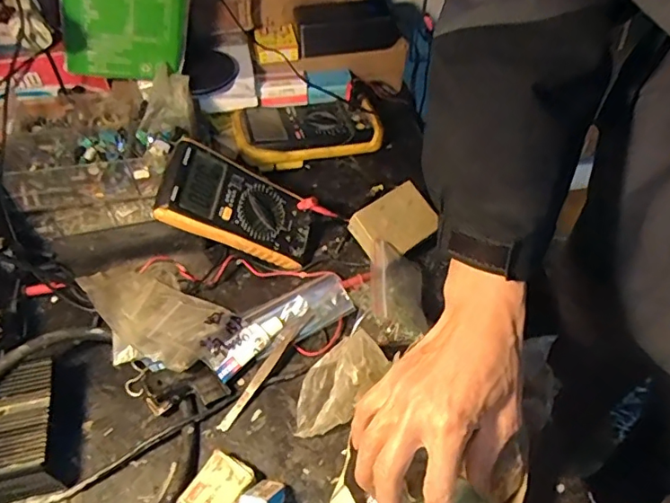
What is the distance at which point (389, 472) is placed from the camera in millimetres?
368

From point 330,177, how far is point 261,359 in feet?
0.887

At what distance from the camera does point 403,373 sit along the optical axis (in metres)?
0.394

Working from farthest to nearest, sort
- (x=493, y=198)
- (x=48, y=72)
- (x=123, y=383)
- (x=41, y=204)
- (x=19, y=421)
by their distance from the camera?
(x=48, y=72)
(x=41, y=204)
(x=123, y=383)
(x=19, y=421)
(x=493, y=198)

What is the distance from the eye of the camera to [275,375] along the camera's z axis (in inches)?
20.55

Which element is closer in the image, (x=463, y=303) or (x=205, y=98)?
(x=463, y=303)

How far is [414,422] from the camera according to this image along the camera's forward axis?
14.49 inches

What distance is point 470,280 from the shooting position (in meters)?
0.396

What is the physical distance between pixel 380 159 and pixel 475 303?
36.7 centimetres

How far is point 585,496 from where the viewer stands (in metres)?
0.453

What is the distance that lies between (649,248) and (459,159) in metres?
0.185

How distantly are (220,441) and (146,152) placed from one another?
305mm

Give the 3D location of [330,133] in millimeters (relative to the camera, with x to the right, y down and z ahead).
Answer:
(-6, -154, 697)

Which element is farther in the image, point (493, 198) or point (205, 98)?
point (205, 98)

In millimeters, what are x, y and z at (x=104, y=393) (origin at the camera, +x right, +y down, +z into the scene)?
(-222, 137, 517)

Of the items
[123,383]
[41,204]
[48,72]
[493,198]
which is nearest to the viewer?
[493,198]

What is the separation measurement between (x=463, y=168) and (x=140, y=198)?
0.392m

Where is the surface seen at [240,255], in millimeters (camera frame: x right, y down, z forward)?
(-105, 4, 593)

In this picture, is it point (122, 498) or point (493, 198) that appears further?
point (122, 498)

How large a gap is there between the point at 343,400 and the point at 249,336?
0.406ft

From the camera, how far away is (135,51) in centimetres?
59.9

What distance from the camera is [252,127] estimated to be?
2.269ft

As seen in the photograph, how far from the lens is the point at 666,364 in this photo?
1.593ft
